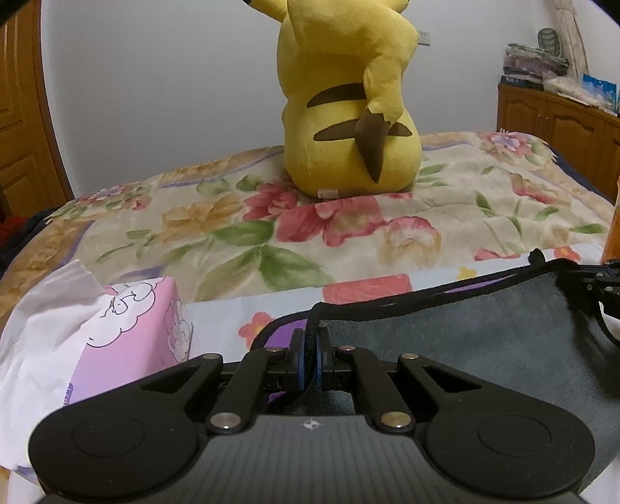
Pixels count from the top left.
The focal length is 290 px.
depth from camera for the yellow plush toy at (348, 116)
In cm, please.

36.5

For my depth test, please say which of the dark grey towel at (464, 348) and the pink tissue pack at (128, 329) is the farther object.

dark grey towel

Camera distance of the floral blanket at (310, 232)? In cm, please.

36.2

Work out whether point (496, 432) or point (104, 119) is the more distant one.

point (104, 119)

